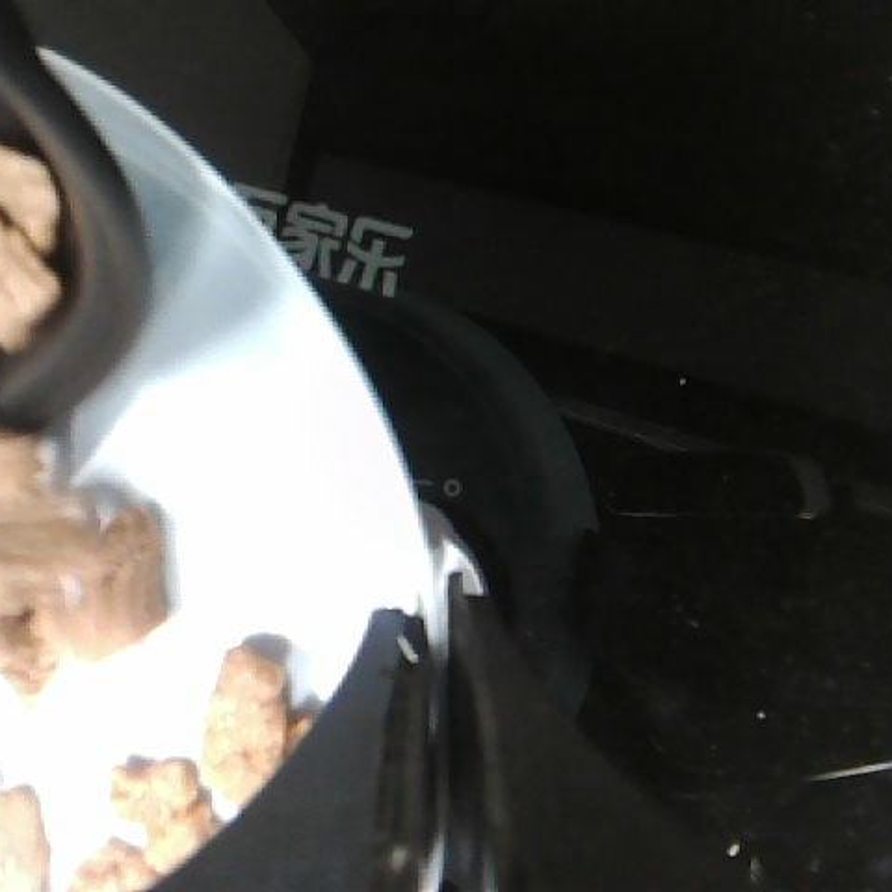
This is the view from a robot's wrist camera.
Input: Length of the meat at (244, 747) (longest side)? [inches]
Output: 0.9
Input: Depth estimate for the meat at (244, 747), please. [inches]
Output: 5.5
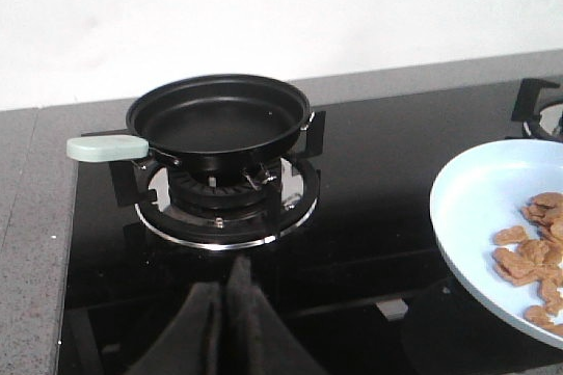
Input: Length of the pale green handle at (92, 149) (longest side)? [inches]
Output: 2.4
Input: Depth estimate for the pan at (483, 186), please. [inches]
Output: 15.6
